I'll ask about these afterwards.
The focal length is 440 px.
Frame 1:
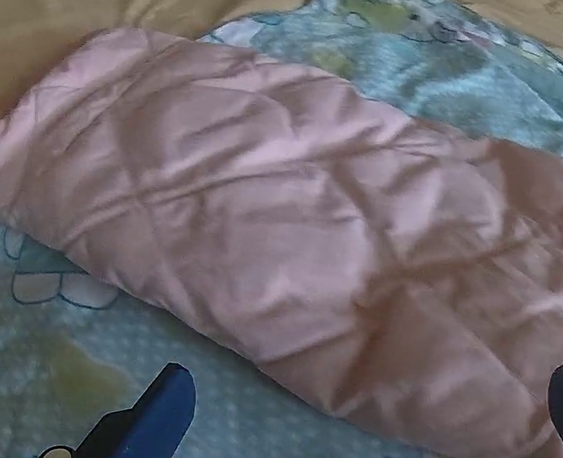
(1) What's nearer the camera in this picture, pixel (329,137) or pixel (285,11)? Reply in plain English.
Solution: Comparing how far pixel (329,137) and pixel (285,11) are from the camera, the nearer is pixel (329,137).
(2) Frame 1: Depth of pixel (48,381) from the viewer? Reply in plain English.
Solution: Measured from the camera, pixel (48,381) is 15.6 centimeters away.
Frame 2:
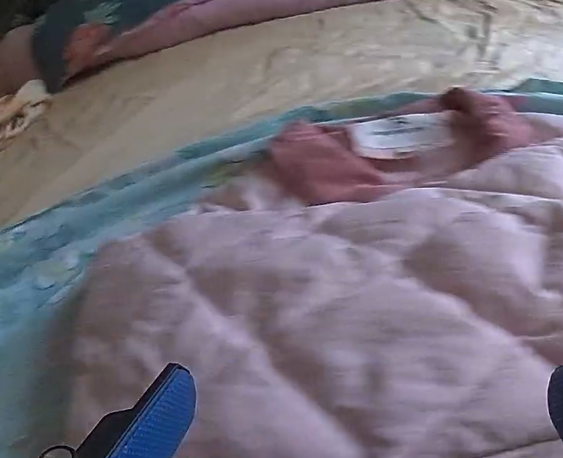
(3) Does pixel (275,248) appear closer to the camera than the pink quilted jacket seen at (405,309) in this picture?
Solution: no
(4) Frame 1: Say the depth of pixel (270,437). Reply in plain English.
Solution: As far as I can tell, pixel (270,437) is 14.8 centimeters from the camera.
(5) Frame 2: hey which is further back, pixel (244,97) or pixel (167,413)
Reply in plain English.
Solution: Of pixel (244,97) and pixel (167,413), the more remote from the camera is pixel (244,97).
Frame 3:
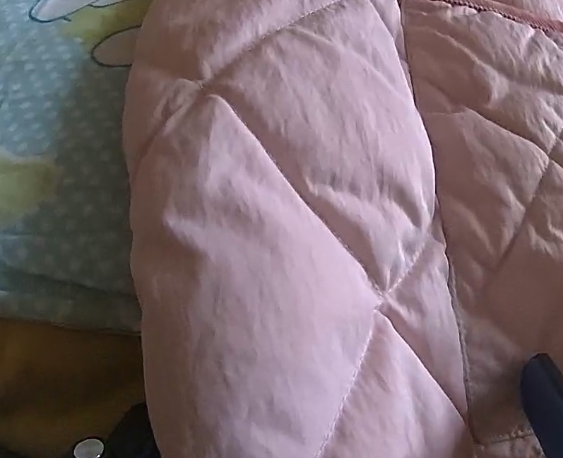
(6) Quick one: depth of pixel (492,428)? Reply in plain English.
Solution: Pixel (492,428) lies at roughly 9.2 centimeters from the camera.
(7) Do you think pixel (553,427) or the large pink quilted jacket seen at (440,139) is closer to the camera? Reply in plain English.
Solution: Comparing pixel (553,427) with the large pink quilted jacket seen at (440,139), the nearer to the camera is pixel (553,427).
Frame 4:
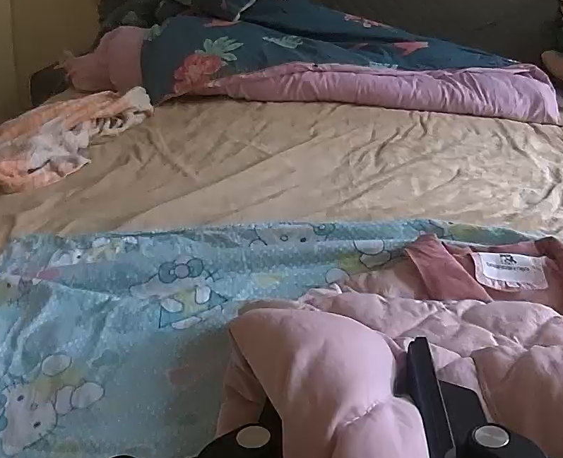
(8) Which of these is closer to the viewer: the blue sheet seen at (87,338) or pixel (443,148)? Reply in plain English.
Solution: The blue sheet seen at (87,338) and pixel (443,148) differ in depth, and the closer of them is the blue sheet seen at (87,338).
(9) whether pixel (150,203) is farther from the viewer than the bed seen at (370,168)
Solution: no
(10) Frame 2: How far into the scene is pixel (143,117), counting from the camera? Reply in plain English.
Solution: Pixel (143,117) sits 65.8 centimeters from the camera.
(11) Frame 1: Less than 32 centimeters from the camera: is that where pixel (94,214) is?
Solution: yes
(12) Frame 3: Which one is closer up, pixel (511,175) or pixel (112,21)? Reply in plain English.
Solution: Between pixel (511,175) and pixel (112,21), the one that comes first in depth is pixel (511,175).
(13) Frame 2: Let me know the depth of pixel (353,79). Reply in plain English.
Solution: The distance between the camera and pixel (353,79) comes out to 59.0 centimeters.
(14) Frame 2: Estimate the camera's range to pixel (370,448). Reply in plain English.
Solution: Along the camera's viewing axis, pixel (370,448) is 13.4 centimeters out.
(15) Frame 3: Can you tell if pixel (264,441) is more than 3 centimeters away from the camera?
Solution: yes
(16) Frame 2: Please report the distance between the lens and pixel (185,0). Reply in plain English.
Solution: Seen from the camera, pixel (185,0) lies at a depth of 96.4 centimeters.
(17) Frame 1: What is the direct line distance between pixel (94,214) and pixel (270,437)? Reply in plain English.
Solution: Going straight from pixel (94,214) to pixel (270,437) covers 11.2 centimeters.
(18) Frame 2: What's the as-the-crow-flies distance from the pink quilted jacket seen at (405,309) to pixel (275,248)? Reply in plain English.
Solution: The real-world distance between the pink quilted jacket seen at (405,309) and pixel (275,248) is approximately 8.4 centimeters.
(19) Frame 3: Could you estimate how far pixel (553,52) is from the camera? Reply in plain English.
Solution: The camera sees pixel (553,52) at a depth of 13.3 centimeters.
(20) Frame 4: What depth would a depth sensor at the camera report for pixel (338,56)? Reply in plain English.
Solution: Looking through the camera, pixel (338,56) is about 109.6 centimeters away.
